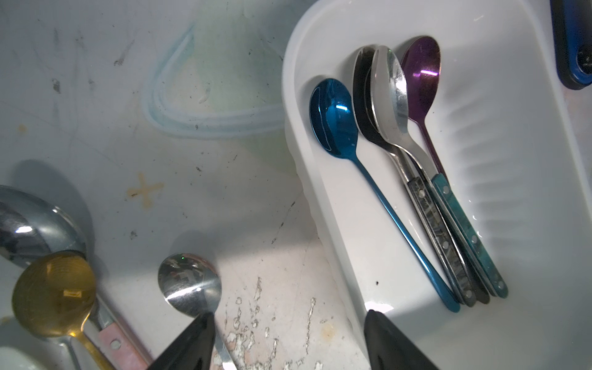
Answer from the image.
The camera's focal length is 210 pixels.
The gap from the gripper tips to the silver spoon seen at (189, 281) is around 7.2 centimeters.
